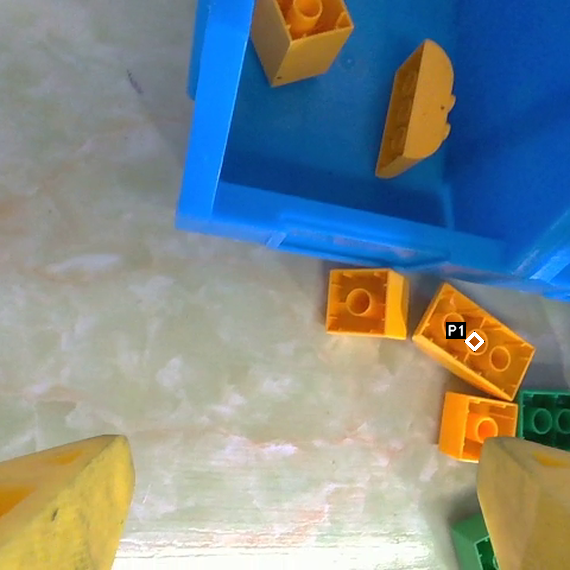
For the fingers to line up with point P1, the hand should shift 8.8 cm to the right.
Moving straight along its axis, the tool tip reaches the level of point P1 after 13.1 cm.
